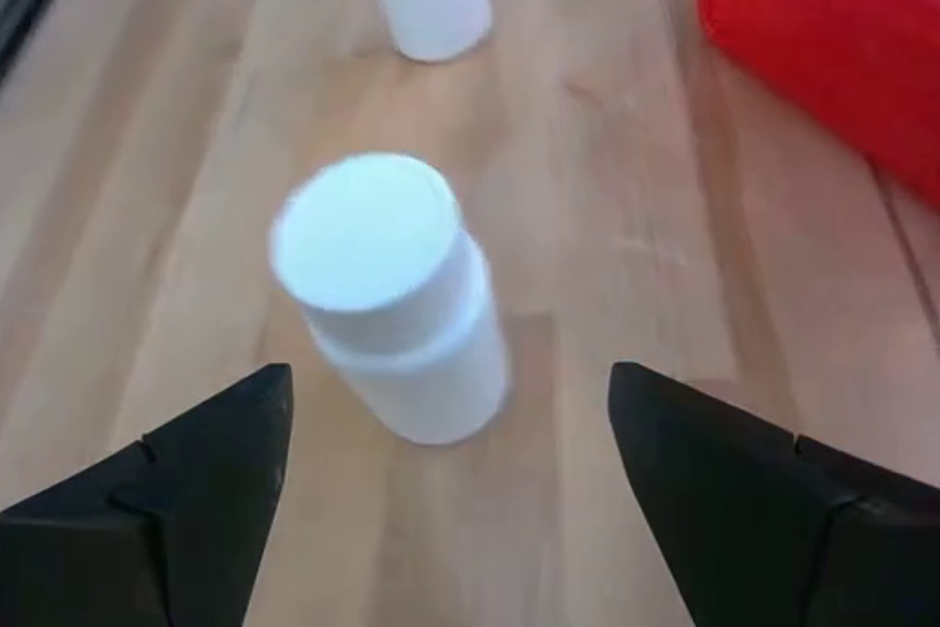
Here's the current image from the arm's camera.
* **sideways move to the red basket at column 862, row 39:** right by 98 millimeters
* **the bottle at column 378, row 259 left-right offset:** left by 16 millimeters
* **the bottle at column 378, row 259 depth (from camera):** 104 millimeters
